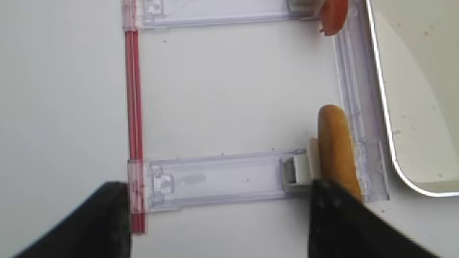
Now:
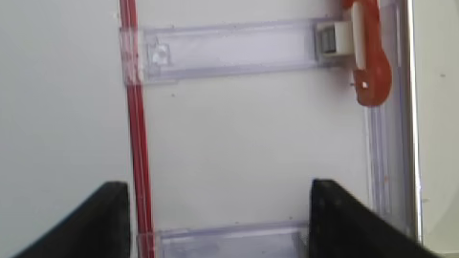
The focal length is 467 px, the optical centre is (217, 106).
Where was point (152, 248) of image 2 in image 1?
[142, 174]
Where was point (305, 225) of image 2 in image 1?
[286, 155]
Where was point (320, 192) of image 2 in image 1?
on the gripper
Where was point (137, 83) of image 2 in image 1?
[134, 29]
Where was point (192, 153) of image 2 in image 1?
[182, 89]
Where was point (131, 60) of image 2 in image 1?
[129, 11]
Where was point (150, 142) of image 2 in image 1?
[144, 79]
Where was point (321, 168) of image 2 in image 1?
[299, 103]
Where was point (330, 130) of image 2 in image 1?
[304, 70]
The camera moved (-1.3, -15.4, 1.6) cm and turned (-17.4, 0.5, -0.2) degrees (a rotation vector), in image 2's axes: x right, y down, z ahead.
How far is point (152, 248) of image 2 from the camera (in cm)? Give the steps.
In image 1: (142, 174)
Lens distortion: small
With the camera's turn undone = (142, 174) rotated by (17.4, -0.5, 0.2) degrees = (138, 31)
Shift in y = 31 − 248 = -217 px
Pixels from centre = 31 − 106 = -75 px
Depth = (focal length × move down − pixels from centre × move ahead) / shift = (467 × (-15.4) − (-75) × 1.6) / (-217) = (-7191.8 − (-120)) / (-217) = -7071.8 / (-217) = 32.6 cm
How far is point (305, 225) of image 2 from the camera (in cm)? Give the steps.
In image 1: (286, 155)
Lens distortion: small
With the camera's turn undone = (286, 155) rotated by (17.4, -0.5, 0.2) degrees = (283, 12)
Shift in y = 12 − 225 = -213 px
Pixels from centre = 12 − 106 = -94 px
Depth = (focal length × move down − pixels from centre × move ahead) / shift = (467 × (-15.4) − (-94) × 1.6) / (-213) = (-7191.8 − (-150.4)) / (-213) = -7041.4 / (-213) = 33.1 cm
